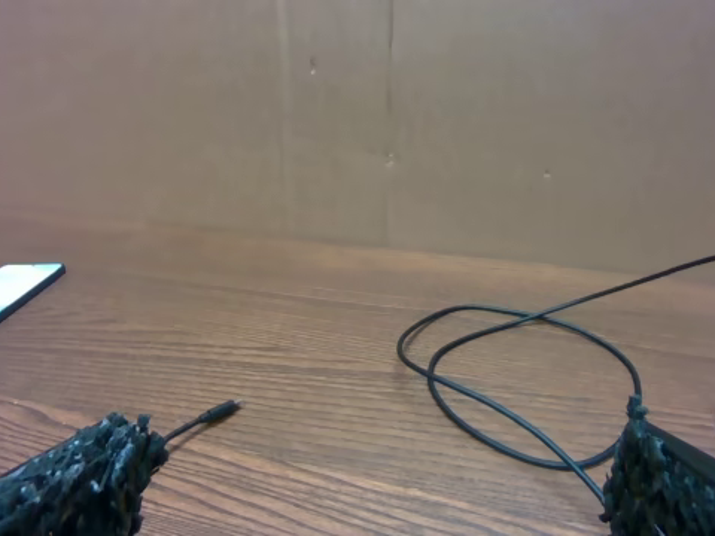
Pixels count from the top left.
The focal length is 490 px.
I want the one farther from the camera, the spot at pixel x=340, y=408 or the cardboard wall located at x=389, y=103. The cardboard wall located at x=389, y=103
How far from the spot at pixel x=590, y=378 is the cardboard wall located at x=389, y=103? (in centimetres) 38.5 centimetres
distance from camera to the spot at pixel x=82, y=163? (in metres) 0.766 metres
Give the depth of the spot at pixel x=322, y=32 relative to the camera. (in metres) 0.580 metres
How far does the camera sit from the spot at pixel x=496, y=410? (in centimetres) 36.5 centimetres
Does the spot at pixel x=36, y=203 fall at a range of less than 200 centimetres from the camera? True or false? True
